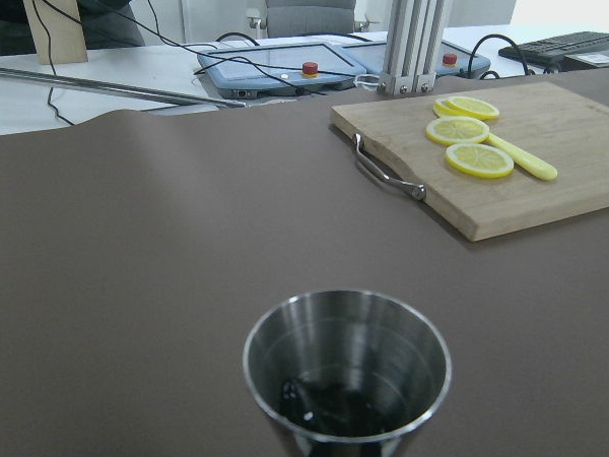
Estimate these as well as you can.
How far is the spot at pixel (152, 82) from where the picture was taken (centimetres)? The spot at pixel (152, 82) sits about 91.9 cm away.
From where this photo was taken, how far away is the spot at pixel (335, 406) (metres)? Roughly 0.174 m from the viewpoint.
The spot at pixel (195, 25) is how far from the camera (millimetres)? About 2304 mm from the camera.
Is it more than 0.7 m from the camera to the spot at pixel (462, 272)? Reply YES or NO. NO
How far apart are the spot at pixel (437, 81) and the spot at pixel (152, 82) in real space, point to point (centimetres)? Around 55.8 cm.
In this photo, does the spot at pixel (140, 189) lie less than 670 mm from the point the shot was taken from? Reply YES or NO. YES
